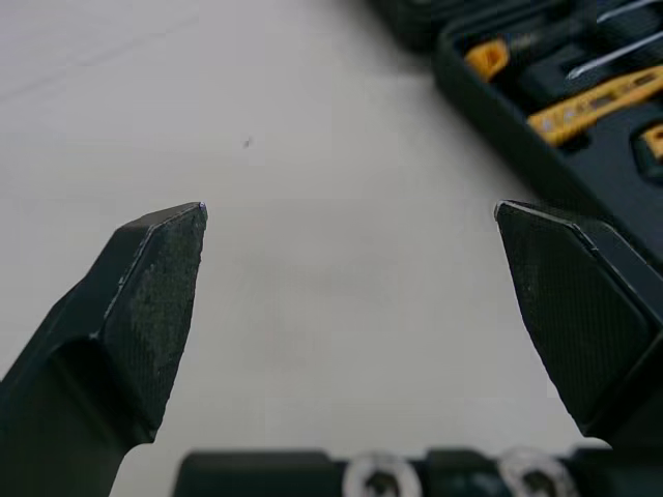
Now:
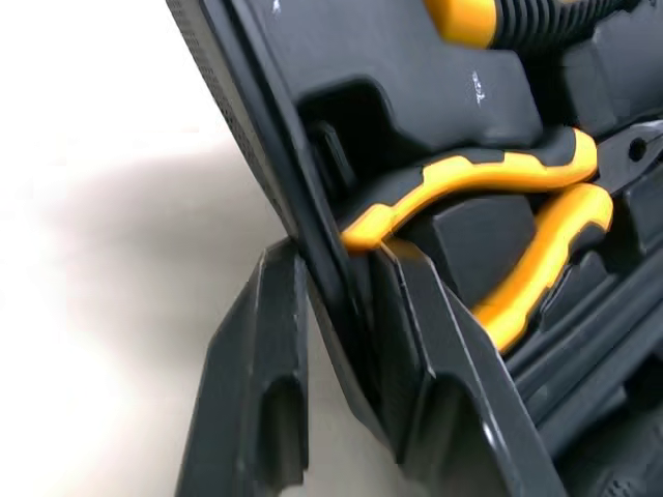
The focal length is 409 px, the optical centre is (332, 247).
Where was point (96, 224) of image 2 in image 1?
[299, 24]
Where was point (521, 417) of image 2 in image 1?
on the gripper
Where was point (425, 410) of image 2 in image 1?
on the gripper
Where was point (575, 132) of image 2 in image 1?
out of view
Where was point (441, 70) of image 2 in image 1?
out of view
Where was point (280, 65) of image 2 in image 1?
out of view
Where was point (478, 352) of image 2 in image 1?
on the gripper
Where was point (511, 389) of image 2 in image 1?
on the gripper
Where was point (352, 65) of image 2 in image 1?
out of view
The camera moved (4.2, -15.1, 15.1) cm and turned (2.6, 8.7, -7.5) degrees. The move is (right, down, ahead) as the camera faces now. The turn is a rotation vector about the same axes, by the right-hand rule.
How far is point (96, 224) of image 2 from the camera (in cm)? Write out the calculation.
Same point in image 1: (299, 24)
Lens distortion: small
Corrected for the turn = (299, 24) rotated by (-2.6, -8.7, 7.5) degrees = (265, 37)
Disparity in y = 37 - 224 = -187 px
Pixels from centre = 37 - 247 = -210 px
Depth = (focal length * move down - pixels from centre * move ahead) / disparity = (409 * (-15.1) - (-210) * 15.1) / (-187) = (-6175.9 - (-3171)) / (-187) = -3004.9 / (-187) = 16.1 cm
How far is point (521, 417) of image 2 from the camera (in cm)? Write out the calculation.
Same point in image 1: it moves with the camera, so can't triangulate
Depth by eye: about 5.7 cm
